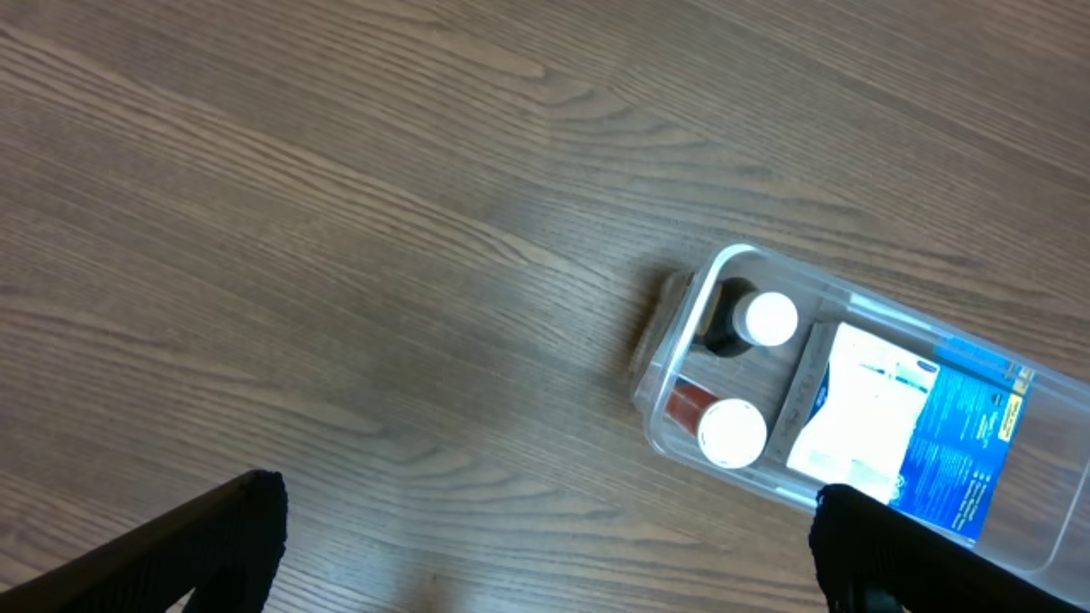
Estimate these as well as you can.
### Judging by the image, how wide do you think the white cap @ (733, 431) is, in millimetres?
35 millimetres.

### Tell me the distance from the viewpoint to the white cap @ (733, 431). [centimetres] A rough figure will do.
27 centimetres.

